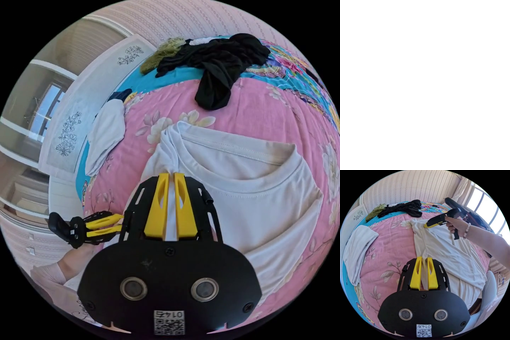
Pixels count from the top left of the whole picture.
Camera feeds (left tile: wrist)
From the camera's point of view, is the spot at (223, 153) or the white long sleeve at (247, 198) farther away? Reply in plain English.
Depth comparison of the white long sleeve at (247, 198) and the spot at (223, 153): the farther is the spot at (223, 153).
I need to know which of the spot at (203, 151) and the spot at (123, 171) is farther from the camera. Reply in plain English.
Of the spot at (203, 151) and the spot at (123, 171), the one with the larger depth is the spot at (123, 171).
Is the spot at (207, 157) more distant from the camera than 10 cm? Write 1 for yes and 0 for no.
1
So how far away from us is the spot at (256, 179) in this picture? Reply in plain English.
Seen from the camera, the spot at (256, 179) lies at a depth of 10.3 cm.
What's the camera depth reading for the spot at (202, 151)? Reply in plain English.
The spot at (202, 151) has a depth from the camera of 15.5 cm.
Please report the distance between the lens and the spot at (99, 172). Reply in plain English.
The spot at (99, 172) appears at a camera distance of 38.0 cm.
